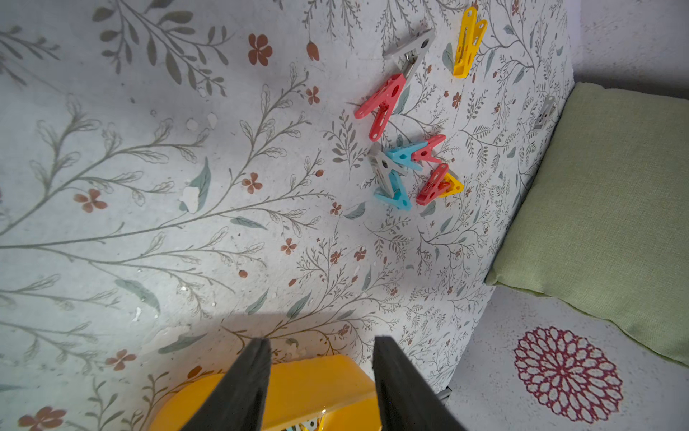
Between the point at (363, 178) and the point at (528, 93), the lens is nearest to the point at (363, 178).
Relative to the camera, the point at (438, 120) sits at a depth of 274 mm.
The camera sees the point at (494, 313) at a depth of 644 mm.
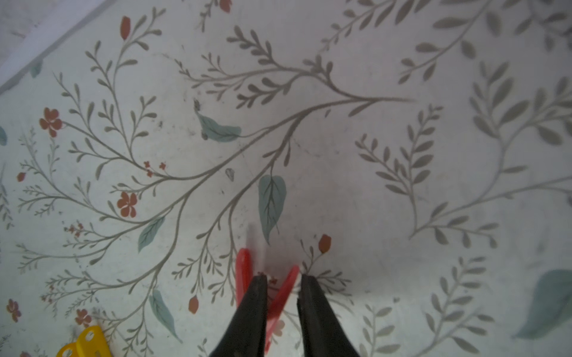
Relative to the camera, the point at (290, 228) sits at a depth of 99 mm.
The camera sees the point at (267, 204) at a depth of 101 mm.
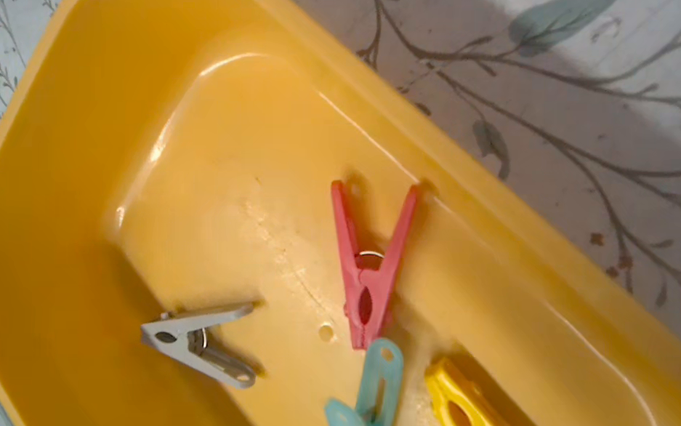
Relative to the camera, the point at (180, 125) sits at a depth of 205 mm.
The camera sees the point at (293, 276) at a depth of 194 mm.
